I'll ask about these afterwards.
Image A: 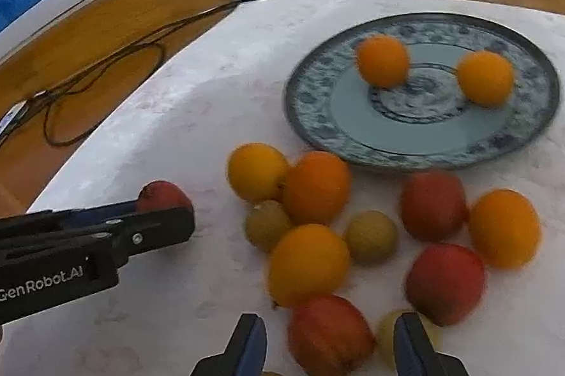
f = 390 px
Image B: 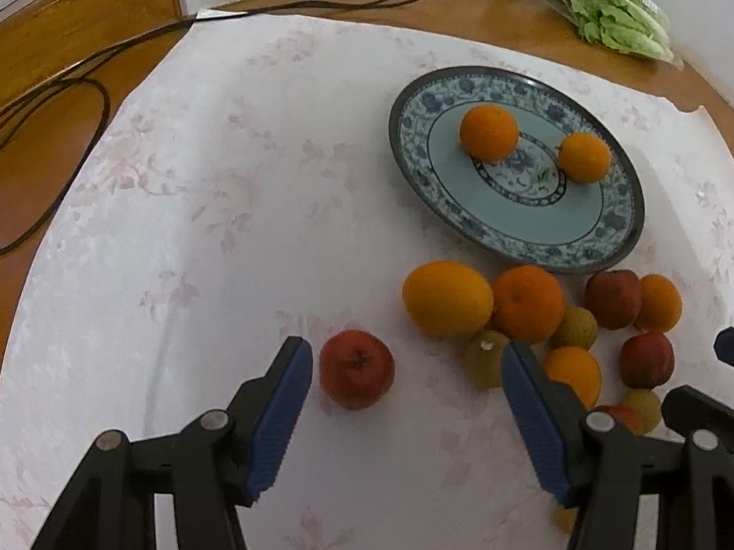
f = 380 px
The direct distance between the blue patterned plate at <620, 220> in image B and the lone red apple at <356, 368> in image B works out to 18.7 centimeters.
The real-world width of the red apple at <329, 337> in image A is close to 3.0 centimeters.
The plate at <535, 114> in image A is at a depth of 19.7 centimeters.
